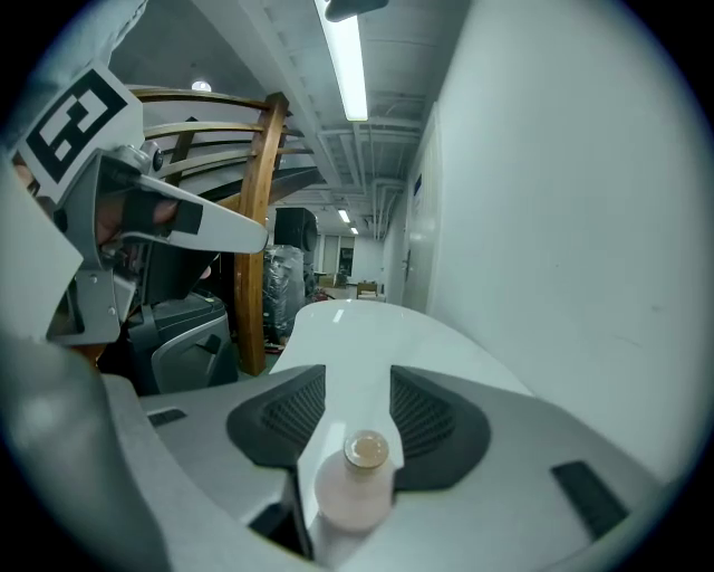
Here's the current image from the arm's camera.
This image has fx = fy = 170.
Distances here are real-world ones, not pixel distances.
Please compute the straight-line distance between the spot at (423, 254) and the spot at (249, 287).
121.5 centimetres.
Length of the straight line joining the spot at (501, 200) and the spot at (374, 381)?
57.3 centimetres.
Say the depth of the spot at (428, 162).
102.7 centimetres.
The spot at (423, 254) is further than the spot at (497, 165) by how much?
81.0 centimetres.
